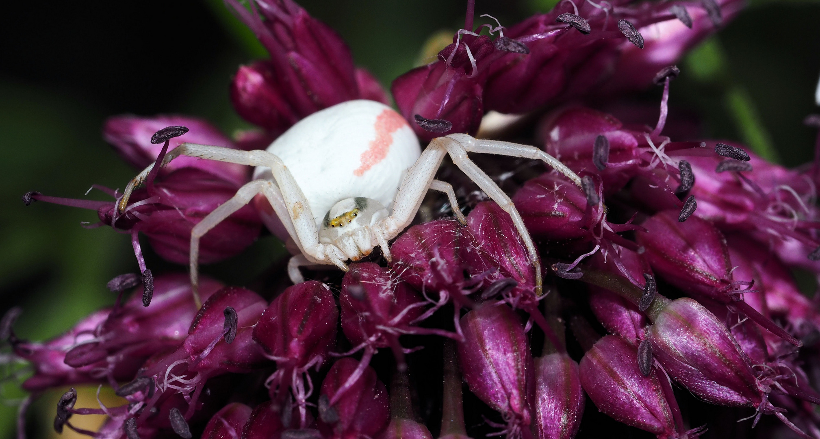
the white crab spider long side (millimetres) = 17
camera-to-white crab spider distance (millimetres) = 36
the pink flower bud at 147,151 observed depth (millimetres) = 43
